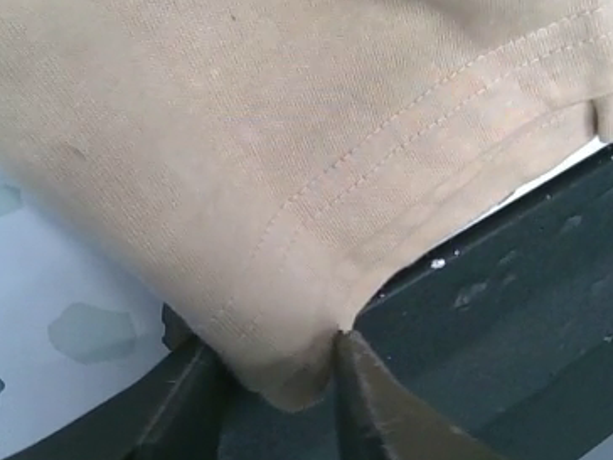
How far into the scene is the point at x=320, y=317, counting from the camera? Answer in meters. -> Depth: 0.147 m.
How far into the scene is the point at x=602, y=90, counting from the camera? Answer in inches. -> The depth is 6.3 in.
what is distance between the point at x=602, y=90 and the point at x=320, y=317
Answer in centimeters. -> 8.9 cm or so.
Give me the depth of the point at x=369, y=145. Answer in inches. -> Roughly 5.6 in.
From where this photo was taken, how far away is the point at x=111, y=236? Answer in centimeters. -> It's roughly 12.3 cm from the lens.
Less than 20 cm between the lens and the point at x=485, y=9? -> Yes
